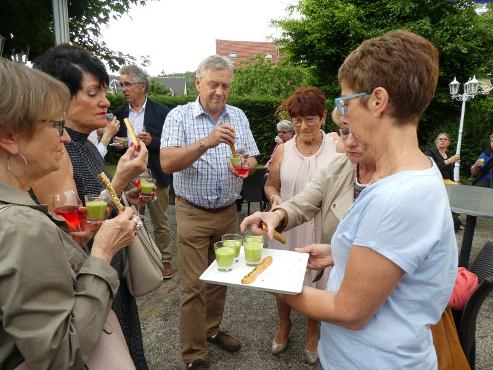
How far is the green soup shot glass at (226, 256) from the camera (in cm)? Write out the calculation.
Endpoints: (223, 241), (223, 271)
Physical size ~ 15.7 cm
Apparent size = 271 - 241 = 30 px
Focal length ~ 320 px
Depth = focal length * physical size / apparent size = 320 * 15.7 / 30 = 167.5 cm
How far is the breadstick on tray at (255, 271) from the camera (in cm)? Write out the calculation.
Endpoints: (243, 284), (272, 257)
Physical size ~ 19.8 cm
Apparent size = sqrt((272 - 243)**2 + (284 - 257)**2) = 40 px
Depth = focal length * physical size / apparent size = 320 * 19.8 / 40 = 158.4 cm
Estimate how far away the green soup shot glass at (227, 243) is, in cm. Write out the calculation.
Endpoints: (235, 233), (235, 262)
Physical size ~ 17.0 cm
Apparent size = 262 - 233 = 29 px
Depth = focal length * physical size / apparent size = 320 * 17.0 / 29 = 187.6 cm
